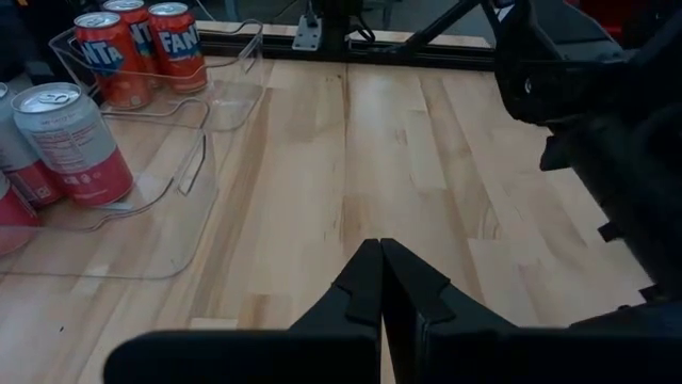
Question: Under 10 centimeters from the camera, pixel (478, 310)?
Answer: yes

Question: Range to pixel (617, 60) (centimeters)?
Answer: The depth is 20.3 centimeters.

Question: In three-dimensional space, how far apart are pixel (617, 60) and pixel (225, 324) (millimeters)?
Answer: About 347 millimeters.

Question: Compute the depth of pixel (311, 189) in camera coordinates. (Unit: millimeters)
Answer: 432 millimeters, roughly.

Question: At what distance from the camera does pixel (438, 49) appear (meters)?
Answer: Estimated at 0.718 meters.

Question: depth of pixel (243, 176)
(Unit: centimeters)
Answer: 44.2 centimeters from the camera.

